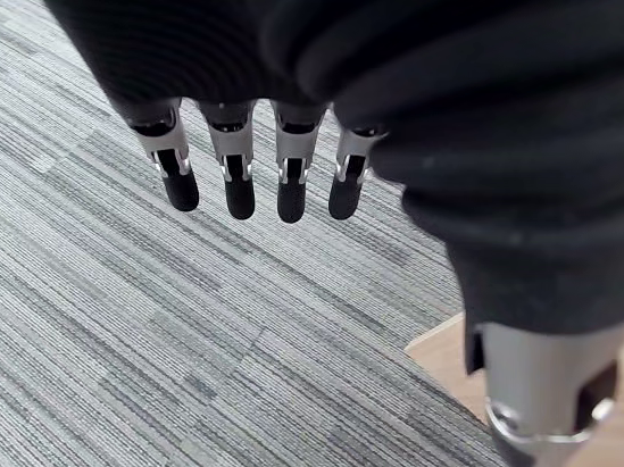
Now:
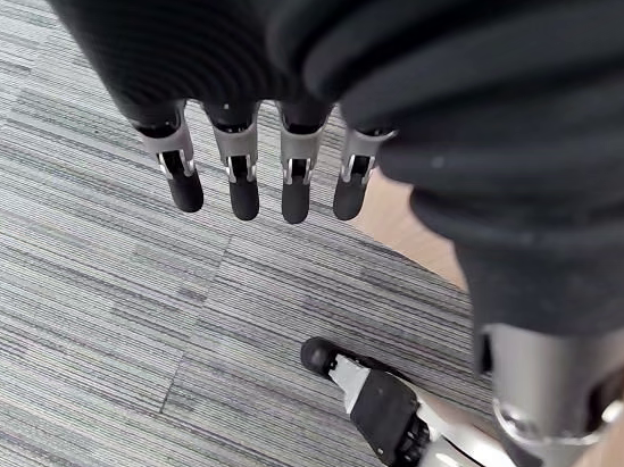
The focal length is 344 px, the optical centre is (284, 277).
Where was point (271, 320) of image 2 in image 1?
[287, 447]
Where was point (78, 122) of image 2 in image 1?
[140, 174]
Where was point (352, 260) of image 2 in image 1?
[400, 396]
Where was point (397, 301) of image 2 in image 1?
[448, 465]
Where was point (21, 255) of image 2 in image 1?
[26, 289]
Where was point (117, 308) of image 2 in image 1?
[108, 380]
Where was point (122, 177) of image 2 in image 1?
[165, 237]
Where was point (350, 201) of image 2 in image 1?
on the gripper
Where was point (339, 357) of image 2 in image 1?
out of view
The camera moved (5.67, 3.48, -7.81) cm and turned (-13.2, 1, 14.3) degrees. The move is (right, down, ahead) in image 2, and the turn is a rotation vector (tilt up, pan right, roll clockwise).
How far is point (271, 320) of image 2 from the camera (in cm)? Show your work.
Same point in image 1: (287, 447)
Lens distortion: small
With the camera's turn undone = (287, 447) rotated by (13.2, -1, -14.3) degrees = (310, 353)
Parallax in x = 310 - 271 = 39 px
Pixels from centre = 310 - 284 = 26 px
Depth = (focal length * move right - pixels from centre * move ahead) / parallax = (344 * 5.67 - 26 * (-7.81)) / 39 = (1950.48 - (-203.06)) / 39 = 2153.54 / 39 = 55.2 cm
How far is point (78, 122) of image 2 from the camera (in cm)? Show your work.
Same point in image 1: (140, 174)
Lens distortion: small
With the camera's turn undone = (140, 174) rotated by (13.2, -1, -14.3) degrees = (86, 125)
Parallax in x = 86 - 78 = 8 px, too small to triangulate
Estimated depth ~ 62.7 cm
